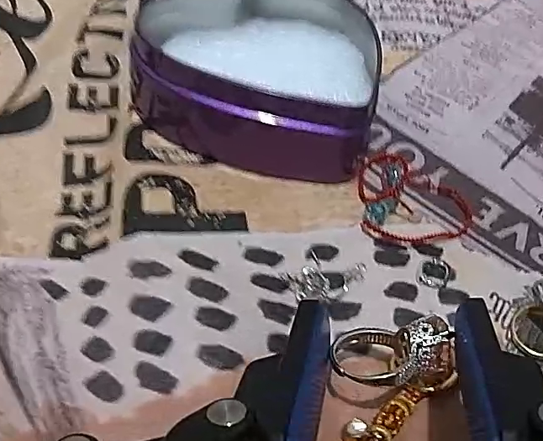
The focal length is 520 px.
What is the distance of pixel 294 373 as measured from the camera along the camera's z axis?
0.10m

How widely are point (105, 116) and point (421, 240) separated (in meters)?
0.14

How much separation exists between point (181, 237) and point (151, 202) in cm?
1.7

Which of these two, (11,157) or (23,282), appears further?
(11,157)

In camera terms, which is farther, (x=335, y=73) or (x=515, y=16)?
(x=515, y=16)

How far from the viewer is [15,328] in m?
0.14

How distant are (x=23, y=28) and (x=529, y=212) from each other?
268 mm

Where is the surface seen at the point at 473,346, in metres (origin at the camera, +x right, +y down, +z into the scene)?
(0.041, 0.027, 0.099)

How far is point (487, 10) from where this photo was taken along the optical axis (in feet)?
0.96

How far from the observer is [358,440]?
0.390ft

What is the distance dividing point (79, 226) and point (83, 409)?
69 mm

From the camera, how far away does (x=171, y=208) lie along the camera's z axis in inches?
6.55

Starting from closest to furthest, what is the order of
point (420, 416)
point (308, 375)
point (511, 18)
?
point (308, 375)
point (420, 416)
point (511, 18)

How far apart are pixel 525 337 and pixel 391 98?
0.424ft

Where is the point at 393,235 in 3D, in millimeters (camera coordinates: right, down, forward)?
(40, 5, 165)

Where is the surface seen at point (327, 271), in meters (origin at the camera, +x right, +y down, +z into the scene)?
(0.017, 0.016, 0.159)

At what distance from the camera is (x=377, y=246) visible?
0.17 m

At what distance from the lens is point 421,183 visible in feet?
0.63

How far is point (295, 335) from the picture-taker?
111 millimetres

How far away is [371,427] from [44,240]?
119mm

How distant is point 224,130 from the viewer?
176 mm

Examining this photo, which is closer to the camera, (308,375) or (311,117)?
(308,375)

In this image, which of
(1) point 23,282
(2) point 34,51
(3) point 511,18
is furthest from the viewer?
(3) point 511,18
